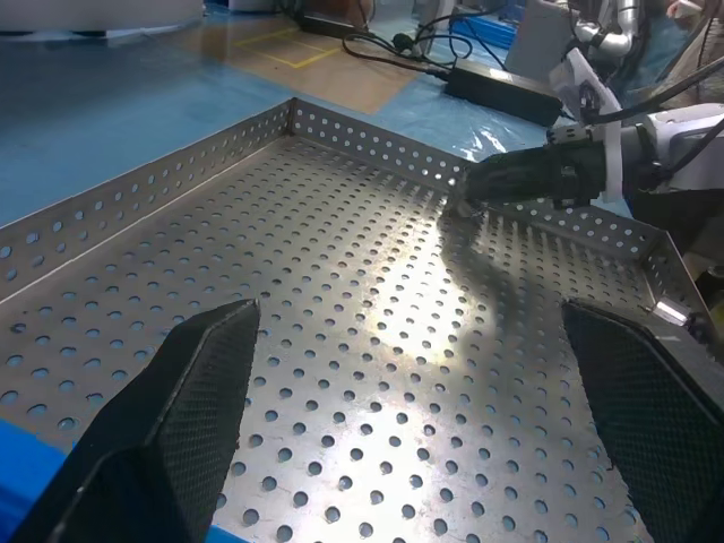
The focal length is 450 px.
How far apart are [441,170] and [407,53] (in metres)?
0.620

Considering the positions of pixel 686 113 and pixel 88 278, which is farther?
pixel 686 113

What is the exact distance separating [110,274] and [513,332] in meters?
0.252

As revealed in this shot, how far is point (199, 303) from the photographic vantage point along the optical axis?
25.4 centimetres

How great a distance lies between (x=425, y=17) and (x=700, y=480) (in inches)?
38.97

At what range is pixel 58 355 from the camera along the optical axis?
207 millimetres

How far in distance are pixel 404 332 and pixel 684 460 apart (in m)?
0.211

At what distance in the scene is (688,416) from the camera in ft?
0.208

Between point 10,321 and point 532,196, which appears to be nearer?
point 10,321

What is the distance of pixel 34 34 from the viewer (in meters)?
0.508

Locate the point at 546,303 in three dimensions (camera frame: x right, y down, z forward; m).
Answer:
(0.138, 0.024, 0.332)

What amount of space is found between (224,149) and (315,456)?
0.888ft

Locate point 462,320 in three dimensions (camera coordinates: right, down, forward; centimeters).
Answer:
(6.5, 3.2, 29.4)

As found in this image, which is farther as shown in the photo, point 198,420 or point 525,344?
point 525,344

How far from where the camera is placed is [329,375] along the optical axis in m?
0.234

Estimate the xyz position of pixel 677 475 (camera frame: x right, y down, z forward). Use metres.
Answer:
(0.047, 0.030, 0.065)

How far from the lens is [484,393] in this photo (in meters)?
0.246

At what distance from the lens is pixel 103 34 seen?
0.586 m

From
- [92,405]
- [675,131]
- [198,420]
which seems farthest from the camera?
[675,131]

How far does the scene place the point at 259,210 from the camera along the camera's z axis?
1.131 feet

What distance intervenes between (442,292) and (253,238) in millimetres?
139

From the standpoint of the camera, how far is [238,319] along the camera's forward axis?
9.1cm

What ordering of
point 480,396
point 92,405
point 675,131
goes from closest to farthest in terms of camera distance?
1. point 92,405
2. point 480,396
3. point 675,131
